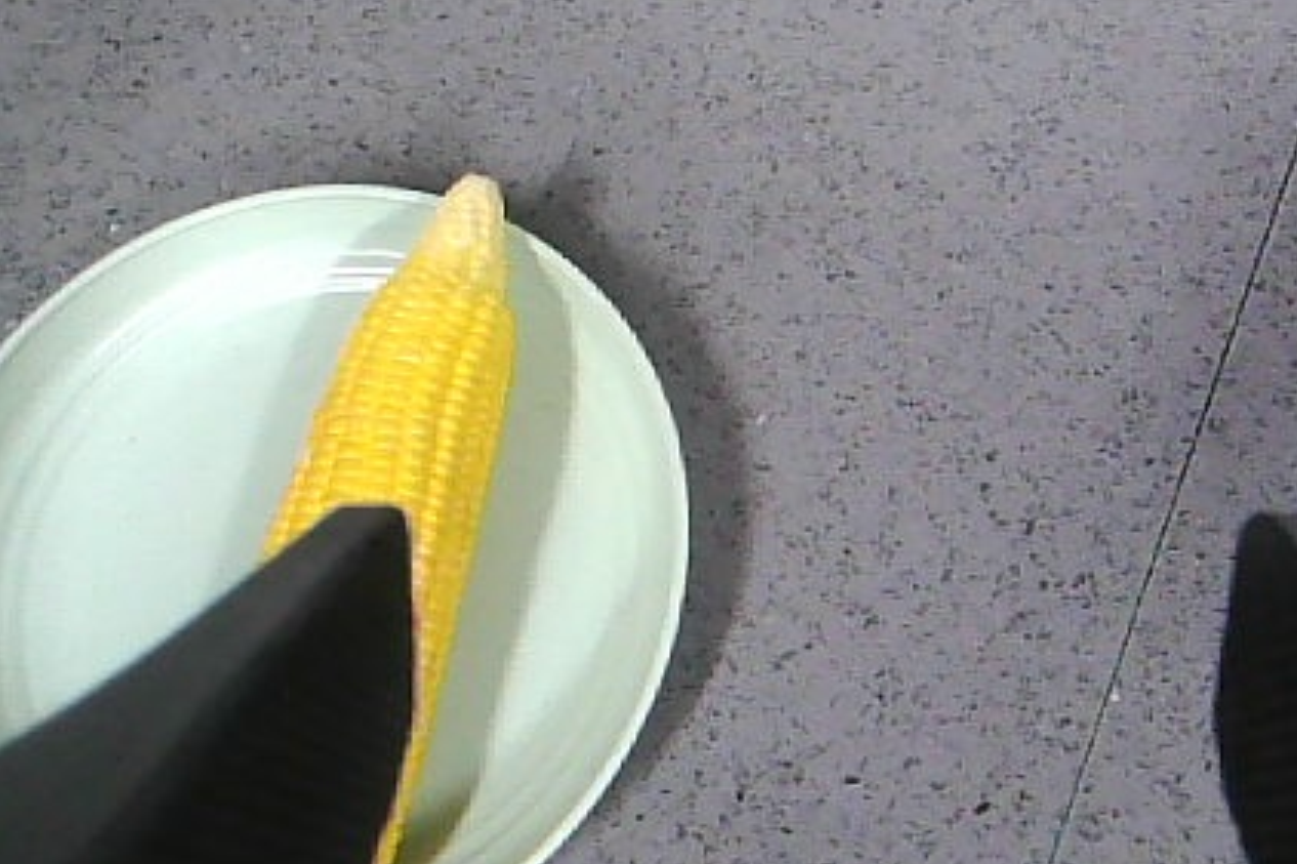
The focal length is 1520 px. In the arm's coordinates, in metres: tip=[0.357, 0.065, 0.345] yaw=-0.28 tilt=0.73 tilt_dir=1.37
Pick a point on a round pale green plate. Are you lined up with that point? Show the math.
Round pale green plate: at (96, 496)
Going straight down, the gripper lands at: (881, 752)
Error right in the image ≈ -0.203 m
Error up in the image ≈ 0.060 m
Image right, in the arm's axes = (cos(yaw), sin(yaw)) = (cos(-0.28), sin(-0.28)) = (0.961, -0.276)
Image up, in the arm's axes = (-sin(yaw), cos(yaw)) = (0.276, 0.961)
Move = error right × image right + error up × image up = -0.203 × (0.961, -0.276) + 0.060 × (0.276, 0.961) = (-0.179, 0.114) m
Target = tip + move = (0.357, 0.065) + (-0.179, 0.114) = (0.178, 0.179) m
Length of the move = √((-0.179)² + 0.114²) = 0.212 m
Lined up (within 0.02 m)? 0.212 ≥ 0.02, so no
